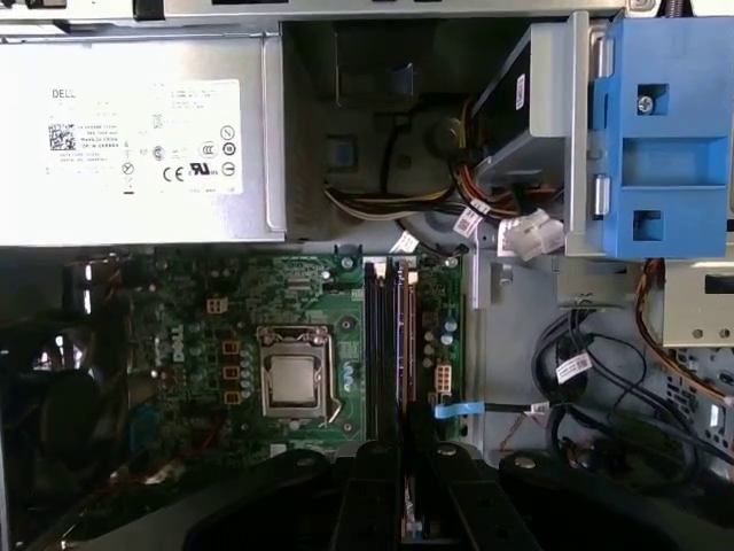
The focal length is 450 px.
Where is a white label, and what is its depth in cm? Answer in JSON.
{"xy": [135, 138], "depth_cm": 17.2}
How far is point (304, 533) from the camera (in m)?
0.105
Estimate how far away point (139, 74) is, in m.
0.170
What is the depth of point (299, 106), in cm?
20.5
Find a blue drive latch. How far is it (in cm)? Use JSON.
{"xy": [663, 106], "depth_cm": 15.7}
